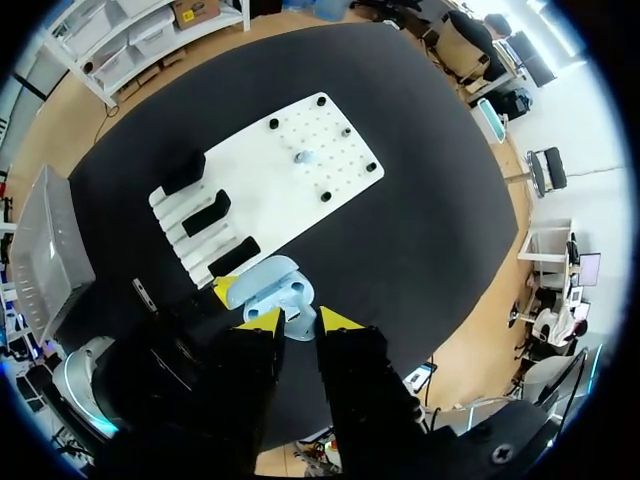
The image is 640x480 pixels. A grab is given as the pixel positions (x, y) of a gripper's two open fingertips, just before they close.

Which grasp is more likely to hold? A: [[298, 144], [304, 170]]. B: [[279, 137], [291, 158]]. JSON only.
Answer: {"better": "A", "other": "finger_hits_object"}

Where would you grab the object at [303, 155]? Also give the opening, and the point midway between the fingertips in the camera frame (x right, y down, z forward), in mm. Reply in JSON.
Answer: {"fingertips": [[294, 144], [312, 172]], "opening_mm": 44, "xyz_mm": [-5, -95, 256]}

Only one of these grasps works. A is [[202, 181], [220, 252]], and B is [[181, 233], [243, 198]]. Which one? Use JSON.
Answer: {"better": "B", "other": "blocked"}

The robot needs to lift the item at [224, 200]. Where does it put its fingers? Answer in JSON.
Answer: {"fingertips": [[202, 201], [219, 230]]}

